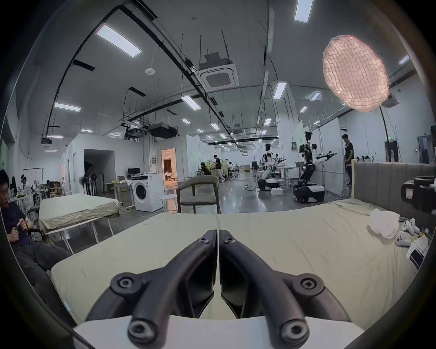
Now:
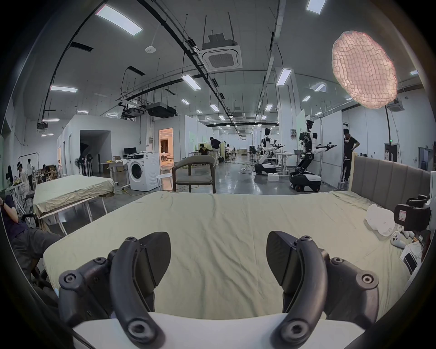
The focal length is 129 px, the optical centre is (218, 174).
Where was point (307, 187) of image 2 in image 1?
[311, 198]
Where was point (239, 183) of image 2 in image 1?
[243, 200]
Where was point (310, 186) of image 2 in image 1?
[314, 197]
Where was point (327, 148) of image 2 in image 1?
[327, 157]
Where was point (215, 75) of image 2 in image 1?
[213, 94]
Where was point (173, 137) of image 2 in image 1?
[176, 157]
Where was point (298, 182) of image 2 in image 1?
[302, 194]
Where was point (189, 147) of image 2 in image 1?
[191, 166]
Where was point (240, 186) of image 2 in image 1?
[245, 203]
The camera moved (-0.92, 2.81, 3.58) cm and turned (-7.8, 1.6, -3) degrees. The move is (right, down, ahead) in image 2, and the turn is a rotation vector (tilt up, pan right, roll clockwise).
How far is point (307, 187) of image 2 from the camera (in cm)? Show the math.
Same point in image 1: (311, 198)
Lens distortion: too large to triangulate
Depth by eye ~ 227.7 cm
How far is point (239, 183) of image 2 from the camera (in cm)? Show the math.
Same point in image 1: (243, 200)
Lens distortion: small
Without the rotation = (243, 200) rotated by (7.8, -1.6, 3) degrees = (238, 183)
Shift in x = 238 - 239 = -1 px, too small to triangulate
Depth by eye ~ 330.7 cm
